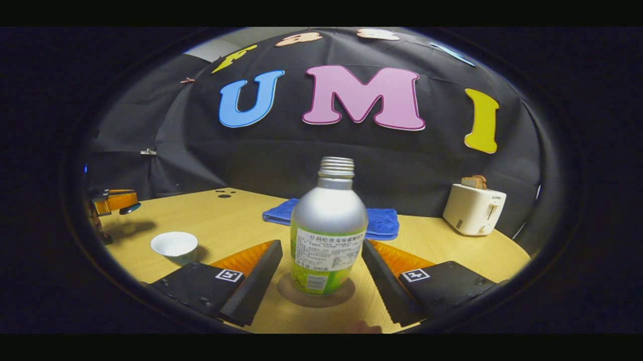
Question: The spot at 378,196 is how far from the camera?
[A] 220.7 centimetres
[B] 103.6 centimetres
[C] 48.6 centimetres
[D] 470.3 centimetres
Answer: C

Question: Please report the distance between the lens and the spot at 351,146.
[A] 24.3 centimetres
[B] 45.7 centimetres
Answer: B

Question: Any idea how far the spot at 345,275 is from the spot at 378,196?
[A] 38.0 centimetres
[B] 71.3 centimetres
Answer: A

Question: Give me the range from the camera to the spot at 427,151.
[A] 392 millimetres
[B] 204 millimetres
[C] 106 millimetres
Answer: A

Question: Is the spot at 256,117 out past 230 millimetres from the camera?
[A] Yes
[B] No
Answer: A

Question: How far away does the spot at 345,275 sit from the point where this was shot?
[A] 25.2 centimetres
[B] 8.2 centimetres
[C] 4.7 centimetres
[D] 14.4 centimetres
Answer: D

